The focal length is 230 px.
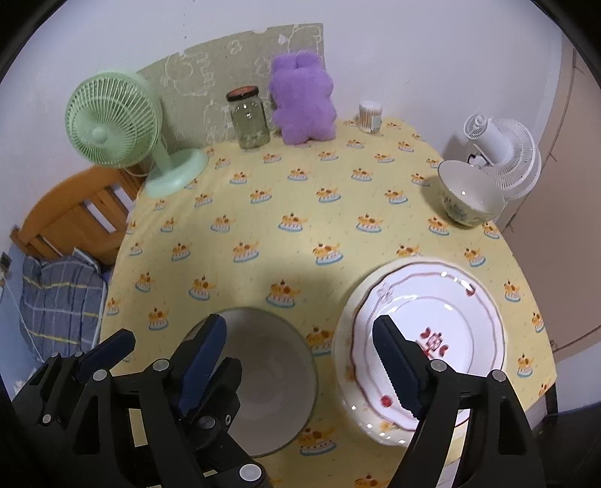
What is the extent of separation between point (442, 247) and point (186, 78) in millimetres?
628

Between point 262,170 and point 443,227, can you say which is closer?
point 443,227

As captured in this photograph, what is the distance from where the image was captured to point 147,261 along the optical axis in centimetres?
34.0

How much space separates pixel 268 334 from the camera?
17.7cm

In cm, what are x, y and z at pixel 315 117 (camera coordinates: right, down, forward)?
(3.4, -29.1, 41.9)

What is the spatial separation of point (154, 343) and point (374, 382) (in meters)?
0.282

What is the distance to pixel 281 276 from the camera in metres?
0.300

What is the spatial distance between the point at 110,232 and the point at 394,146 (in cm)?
98.5

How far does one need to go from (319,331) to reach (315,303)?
0.117ft

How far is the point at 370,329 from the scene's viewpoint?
0.205 metres

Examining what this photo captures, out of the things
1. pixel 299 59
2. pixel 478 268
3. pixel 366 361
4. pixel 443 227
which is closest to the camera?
pixel 366 361

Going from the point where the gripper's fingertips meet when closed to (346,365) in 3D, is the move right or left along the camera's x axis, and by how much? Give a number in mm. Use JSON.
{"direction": "right", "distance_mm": 43}

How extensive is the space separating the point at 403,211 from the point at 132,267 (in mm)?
474

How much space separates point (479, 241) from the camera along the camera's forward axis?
0.293 meters

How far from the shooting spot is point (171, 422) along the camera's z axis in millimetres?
47

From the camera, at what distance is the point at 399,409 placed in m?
0.158

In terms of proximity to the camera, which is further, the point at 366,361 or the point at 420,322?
the point at 420,322

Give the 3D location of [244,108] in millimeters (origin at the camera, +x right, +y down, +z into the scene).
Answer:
(-113, -309, 400)

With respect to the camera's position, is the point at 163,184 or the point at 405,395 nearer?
the point at 405,395

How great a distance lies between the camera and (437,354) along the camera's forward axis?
19.8cm

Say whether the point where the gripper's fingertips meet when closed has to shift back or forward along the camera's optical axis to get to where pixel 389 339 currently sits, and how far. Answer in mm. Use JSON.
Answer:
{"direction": "back", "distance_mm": 36}

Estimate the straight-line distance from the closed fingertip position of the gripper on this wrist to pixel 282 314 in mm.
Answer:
148

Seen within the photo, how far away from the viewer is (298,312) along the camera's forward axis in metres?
0.272

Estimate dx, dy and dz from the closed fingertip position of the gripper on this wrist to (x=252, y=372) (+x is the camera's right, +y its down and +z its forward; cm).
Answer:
(-3.9, 5.7, 4.0)

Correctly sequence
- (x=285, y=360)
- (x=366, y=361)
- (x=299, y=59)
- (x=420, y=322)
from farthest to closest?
(x=299, y=59)
(x=420, y=322)
(x=366, y=361)
(x=285, y=360)

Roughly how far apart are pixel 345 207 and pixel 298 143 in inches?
8.77

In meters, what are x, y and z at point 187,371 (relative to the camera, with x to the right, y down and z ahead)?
(-0.041, 0.042, 0.071)
